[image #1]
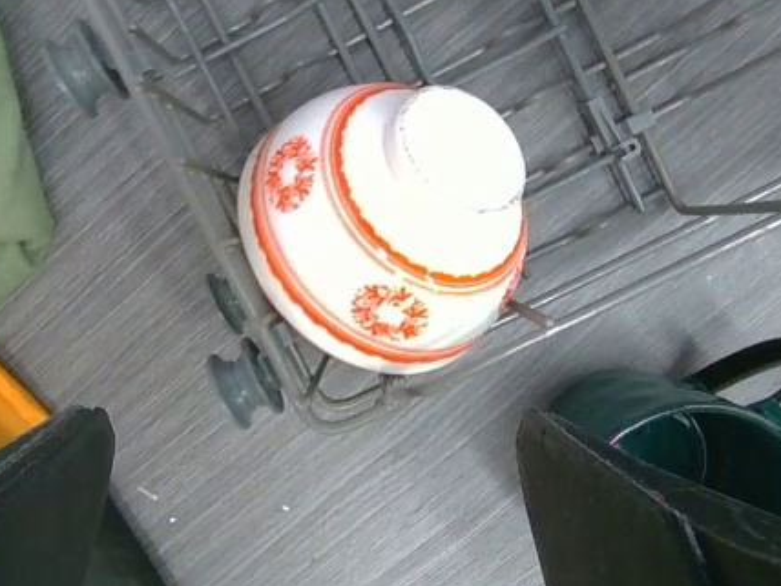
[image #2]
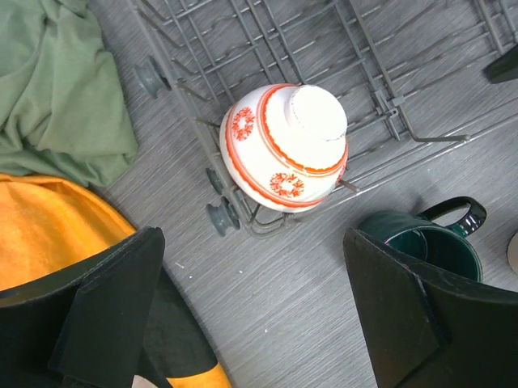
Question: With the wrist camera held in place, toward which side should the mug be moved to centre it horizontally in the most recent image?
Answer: Left

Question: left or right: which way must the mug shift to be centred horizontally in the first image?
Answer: Left

